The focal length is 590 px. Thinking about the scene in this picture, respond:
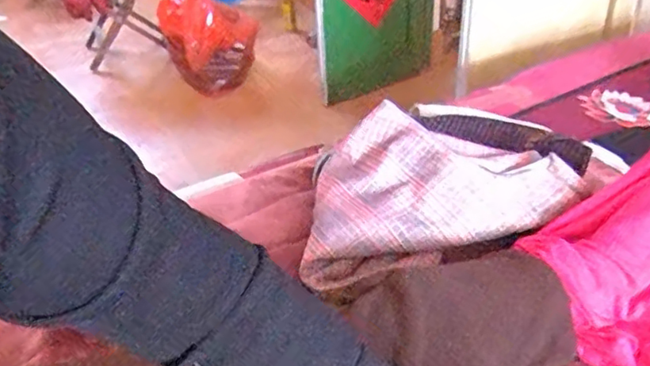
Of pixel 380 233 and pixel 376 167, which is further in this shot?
pixel 376 167

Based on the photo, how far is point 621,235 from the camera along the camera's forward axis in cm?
61.8

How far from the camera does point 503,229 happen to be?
687 mm

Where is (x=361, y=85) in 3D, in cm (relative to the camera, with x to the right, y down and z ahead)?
(14.9, -40.3, 243.0)

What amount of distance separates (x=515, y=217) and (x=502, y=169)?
67 millimetres

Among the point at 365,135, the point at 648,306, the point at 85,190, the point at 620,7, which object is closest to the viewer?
the point at 85,190

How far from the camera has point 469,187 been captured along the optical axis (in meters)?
0.71

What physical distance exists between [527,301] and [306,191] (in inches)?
15.02

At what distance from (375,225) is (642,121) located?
24.61 inches

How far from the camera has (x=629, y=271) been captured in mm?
603

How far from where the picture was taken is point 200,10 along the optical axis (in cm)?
256.6

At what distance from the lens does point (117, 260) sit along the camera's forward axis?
0.955 ft

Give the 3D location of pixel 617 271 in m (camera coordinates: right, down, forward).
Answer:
(0.300, 0.091, 0.604)

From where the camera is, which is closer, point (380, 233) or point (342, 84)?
point (380, 233)

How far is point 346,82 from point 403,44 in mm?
287

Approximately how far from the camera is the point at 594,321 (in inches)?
23.75

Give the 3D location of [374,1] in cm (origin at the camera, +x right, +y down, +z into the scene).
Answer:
(20.2, -73.4, 238.4)

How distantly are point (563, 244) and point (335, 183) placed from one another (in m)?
0.29

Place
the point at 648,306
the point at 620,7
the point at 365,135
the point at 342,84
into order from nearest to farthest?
the point at 648,306
the point at 365,135
the point at 620,7
the point at 342,84

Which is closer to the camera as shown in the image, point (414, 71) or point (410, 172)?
point (410, 172)

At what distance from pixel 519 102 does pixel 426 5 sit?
4.718ft

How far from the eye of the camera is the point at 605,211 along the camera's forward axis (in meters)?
0.64

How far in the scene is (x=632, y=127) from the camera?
40.55 inches
